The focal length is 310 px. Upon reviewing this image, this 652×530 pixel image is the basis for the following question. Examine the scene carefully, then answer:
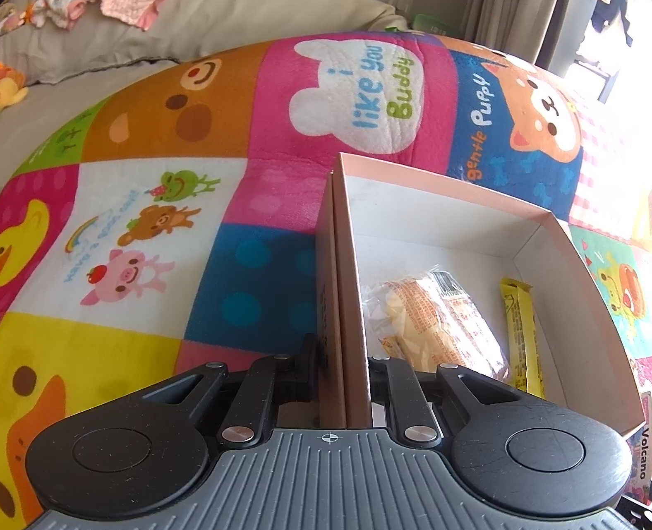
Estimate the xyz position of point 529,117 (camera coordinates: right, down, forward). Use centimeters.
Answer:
(23.6, -17.3, 27.3)

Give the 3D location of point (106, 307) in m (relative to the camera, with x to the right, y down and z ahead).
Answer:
(-0.142, 0.027, 0.163)

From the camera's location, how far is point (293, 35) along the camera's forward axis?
671 mm

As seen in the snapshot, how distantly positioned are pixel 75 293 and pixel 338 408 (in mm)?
199

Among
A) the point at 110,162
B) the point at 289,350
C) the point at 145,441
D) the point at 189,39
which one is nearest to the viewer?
the point at 145,441

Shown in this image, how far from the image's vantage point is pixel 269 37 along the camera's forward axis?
2.201 ft

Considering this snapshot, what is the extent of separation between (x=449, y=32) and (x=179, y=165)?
85.7 cm

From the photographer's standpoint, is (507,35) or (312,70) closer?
(312,70)

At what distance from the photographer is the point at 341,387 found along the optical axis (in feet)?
0.322

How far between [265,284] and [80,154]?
279 millimetres

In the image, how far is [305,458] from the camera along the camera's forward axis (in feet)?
0.166

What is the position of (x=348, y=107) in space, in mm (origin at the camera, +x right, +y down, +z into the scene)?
(21, -150, 269)

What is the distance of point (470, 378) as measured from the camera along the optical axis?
8.0 cm

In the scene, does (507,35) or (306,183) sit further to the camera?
(507,35)

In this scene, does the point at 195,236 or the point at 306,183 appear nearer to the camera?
the point at 195,236

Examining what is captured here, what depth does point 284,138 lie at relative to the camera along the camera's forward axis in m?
0.277

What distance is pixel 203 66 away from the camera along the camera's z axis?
26.1 centimetres

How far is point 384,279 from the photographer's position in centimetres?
19.6

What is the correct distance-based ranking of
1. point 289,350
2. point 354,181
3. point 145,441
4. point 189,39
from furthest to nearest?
1. point 189,39
2. point 354,181
3. point 289,350
4. point 145,441

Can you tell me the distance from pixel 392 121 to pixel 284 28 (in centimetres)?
65.4

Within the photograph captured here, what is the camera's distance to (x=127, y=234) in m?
0.215

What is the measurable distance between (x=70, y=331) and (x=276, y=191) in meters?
0.194

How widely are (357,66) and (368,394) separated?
0.958 ft
